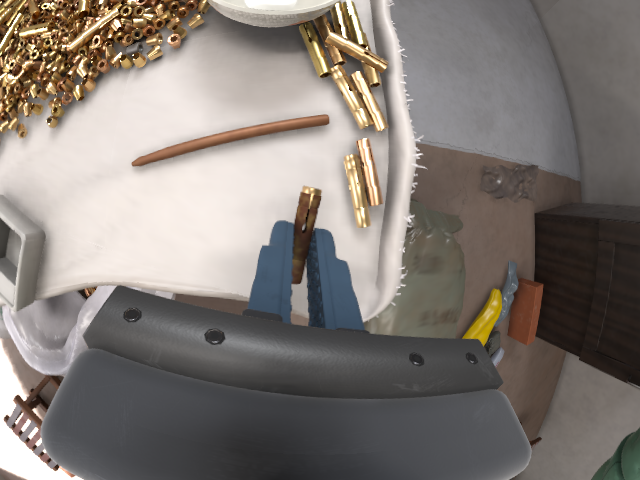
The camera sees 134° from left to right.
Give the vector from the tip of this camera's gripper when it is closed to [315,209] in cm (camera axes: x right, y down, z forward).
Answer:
(0.9, -1.6, -0.9)

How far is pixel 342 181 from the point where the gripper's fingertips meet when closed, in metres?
0.070

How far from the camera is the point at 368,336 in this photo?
68 millimetres

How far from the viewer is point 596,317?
569 mm

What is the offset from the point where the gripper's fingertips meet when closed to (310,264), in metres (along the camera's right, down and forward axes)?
(0.006, 0.012, -0.015)

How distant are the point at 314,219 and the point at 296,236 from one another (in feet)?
0.043

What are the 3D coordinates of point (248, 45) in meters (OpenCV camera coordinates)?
(-0.055, -0.151, 0.170)

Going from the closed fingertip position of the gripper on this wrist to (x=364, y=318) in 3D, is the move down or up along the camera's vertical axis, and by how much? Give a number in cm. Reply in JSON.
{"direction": "down", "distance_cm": 6.3}

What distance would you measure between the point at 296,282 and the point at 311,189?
51 millimetres

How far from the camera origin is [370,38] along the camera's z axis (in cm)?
19.0

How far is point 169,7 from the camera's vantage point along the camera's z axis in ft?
0.464

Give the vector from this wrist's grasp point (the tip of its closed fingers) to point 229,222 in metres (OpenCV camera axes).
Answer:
(-0.053, -0.012, 0.033)

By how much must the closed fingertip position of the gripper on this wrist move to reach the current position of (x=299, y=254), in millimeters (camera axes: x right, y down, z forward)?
(0, 8, -7)

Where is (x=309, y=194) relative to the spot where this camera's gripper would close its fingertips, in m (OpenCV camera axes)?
(0.006, -0.024, -0.012)

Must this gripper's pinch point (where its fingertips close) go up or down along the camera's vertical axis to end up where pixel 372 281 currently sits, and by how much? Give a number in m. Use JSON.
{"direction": "down", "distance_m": 0.033}

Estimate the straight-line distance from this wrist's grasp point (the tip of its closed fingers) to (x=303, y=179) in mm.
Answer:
59

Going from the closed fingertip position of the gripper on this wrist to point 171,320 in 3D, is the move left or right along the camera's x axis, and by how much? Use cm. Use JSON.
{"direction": "left", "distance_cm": 2.3}

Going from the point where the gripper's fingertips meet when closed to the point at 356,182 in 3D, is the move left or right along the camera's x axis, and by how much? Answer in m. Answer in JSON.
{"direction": "right", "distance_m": 0.037}

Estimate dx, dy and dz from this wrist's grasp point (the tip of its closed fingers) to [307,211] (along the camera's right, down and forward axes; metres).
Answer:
(0.004, -0.016, -0.001)
